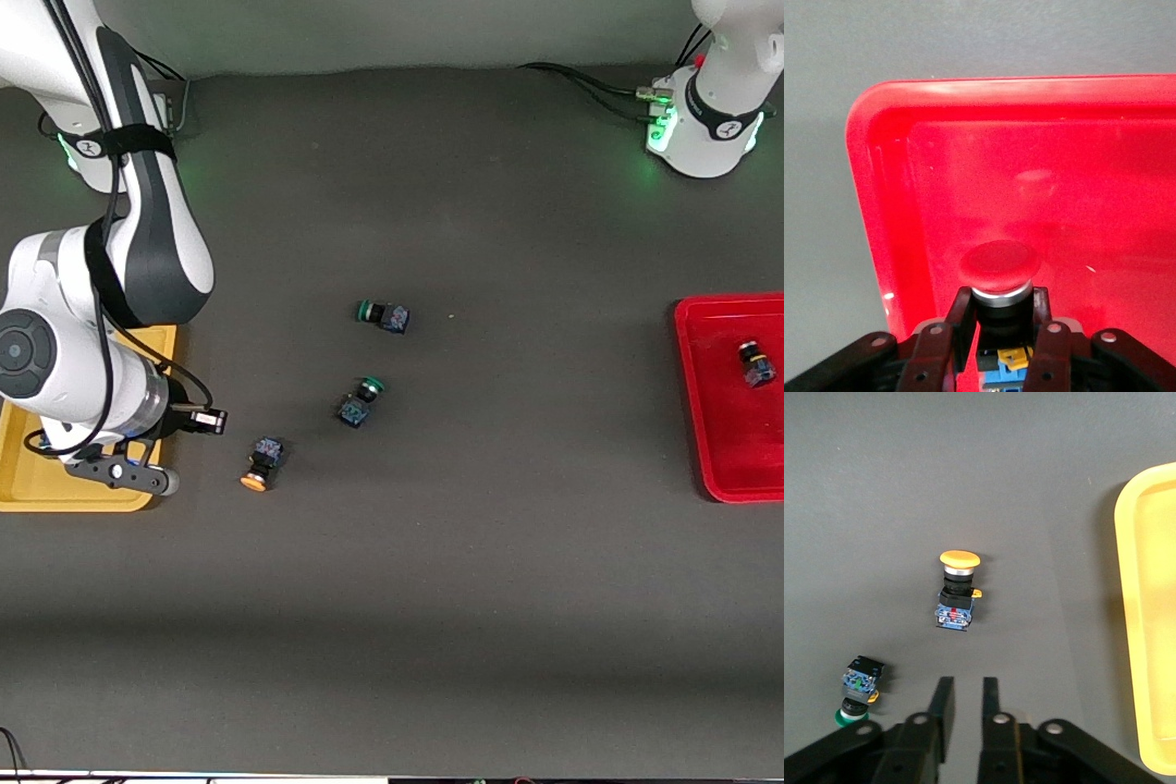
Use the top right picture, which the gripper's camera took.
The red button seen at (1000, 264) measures 3.6 cm across.
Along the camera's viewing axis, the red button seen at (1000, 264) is 14.3 cm out.
